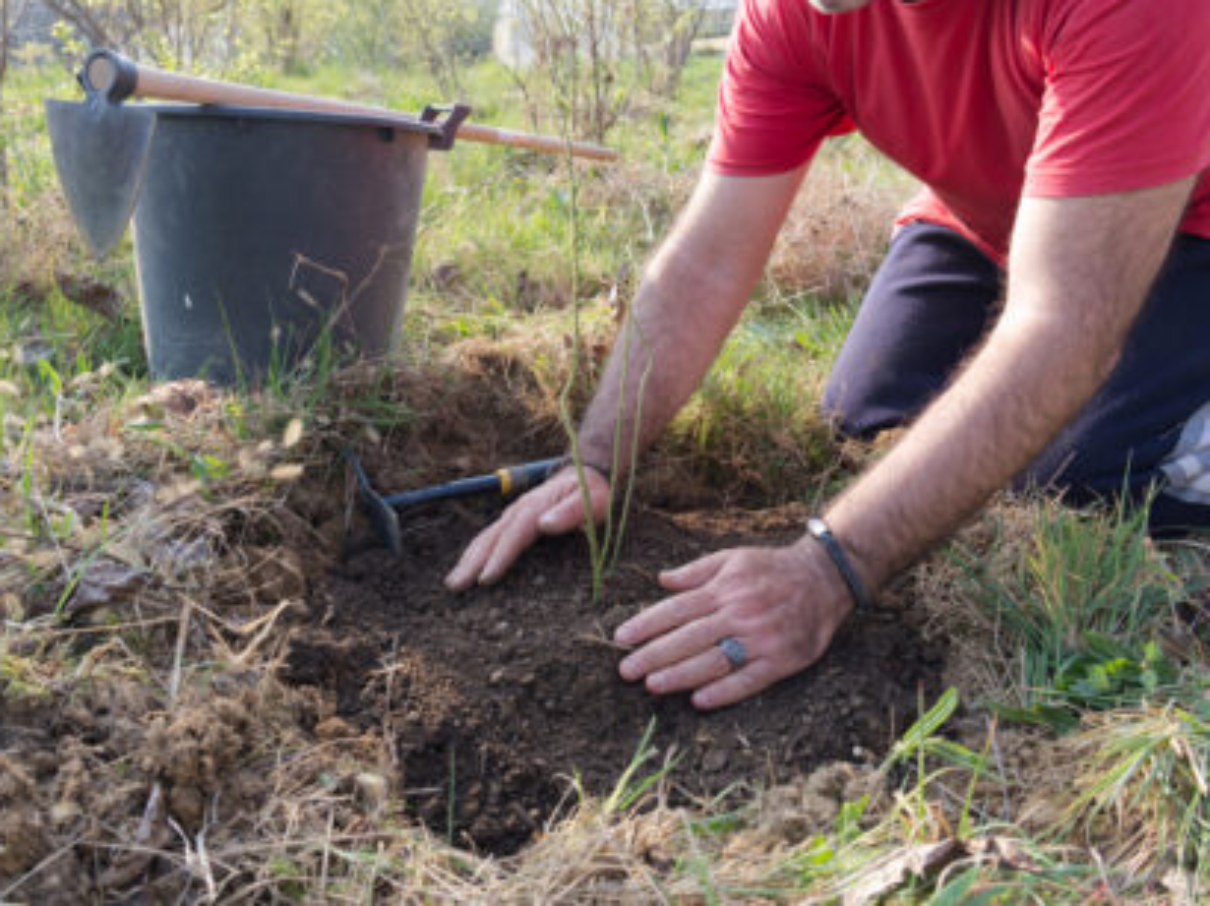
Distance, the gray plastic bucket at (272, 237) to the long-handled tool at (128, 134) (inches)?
About 8.3 in
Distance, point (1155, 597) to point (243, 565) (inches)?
About 35.1 in
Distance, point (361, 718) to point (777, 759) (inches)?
About 15.0 in
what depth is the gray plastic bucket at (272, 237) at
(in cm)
About 163.1 cm
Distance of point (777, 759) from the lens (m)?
About 1.179 m
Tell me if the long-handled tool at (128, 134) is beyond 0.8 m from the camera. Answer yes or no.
Yes
